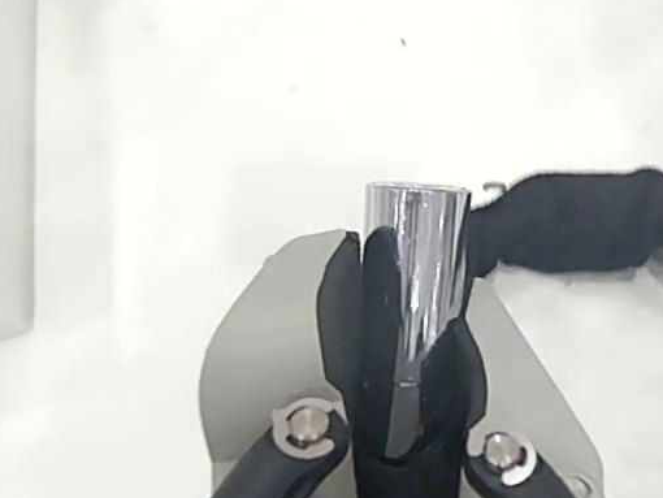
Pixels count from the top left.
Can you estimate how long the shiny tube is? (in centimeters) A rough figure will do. About 5 centimetres
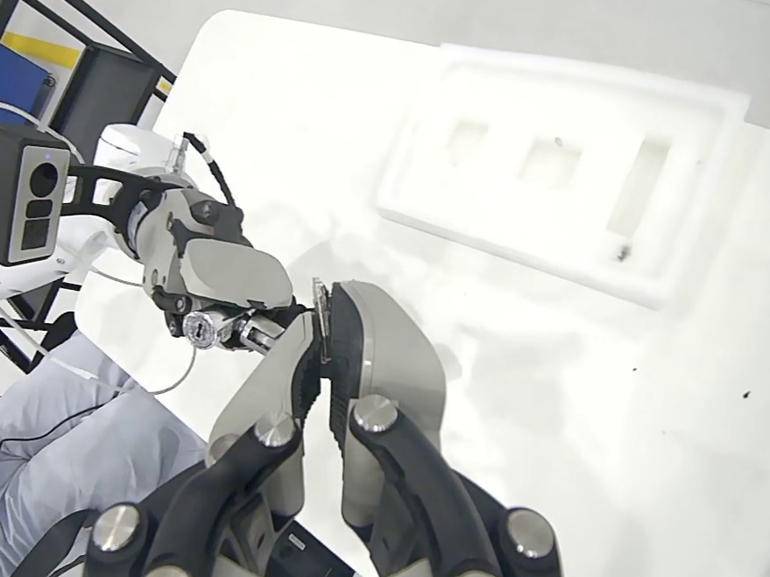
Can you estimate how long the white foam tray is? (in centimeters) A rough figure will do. About 31 centimetres
